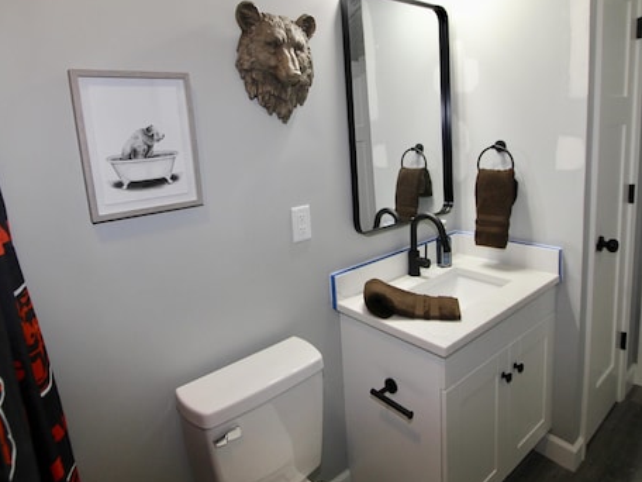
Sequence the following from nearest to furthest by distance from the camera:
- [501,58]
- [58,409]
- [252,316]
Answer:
[58,409] < [252,316] < [501,58]

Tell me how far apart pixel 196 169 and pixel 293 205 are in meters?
0.37

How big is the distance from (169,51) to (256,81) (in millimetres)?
264

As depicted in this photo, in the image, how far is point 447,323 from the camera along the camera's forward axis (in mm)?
1364

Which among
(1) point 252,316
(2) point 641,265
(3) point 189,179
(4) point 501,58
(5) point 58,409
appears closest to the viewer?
(5) point 58,409

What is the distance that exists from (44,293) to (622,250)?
240 centimetres

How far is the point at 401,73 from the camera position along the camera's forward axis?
67.3 inches

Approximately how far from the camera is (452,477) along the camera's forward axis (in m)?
1.37

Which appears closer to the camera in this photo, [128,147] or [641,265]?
[128,147]

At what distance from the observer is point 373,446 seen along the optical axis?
5.23ft

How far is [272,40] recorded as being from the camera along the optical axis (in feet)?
3.95

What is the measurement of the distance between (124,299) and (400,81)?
133 cm

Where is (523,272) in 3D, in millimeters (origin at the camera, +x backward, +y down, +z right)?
(-1808, 134, 869)

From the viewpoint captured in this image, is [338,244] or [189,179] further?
[338,244]

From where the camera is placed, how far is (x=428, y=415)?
1.34 meters

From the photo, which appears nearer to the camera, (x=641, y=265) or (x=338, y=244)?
(x=338, y=244)

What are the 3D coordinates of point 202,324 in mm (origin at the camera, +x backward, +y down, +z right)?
(-1272, 256, -367)

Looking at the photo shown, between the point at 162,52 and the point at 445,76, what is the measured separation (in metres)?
1.29

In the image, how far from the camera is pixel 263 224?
4.46 feet

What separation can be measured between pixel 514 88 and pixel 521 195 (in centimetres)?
46

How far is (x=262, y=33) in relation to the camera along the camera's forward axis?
1202 millimetres

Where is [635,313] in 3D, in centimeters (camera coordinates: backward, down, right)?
(-238, 40, 176)

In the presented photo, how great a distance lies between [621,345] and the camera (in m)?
2.23
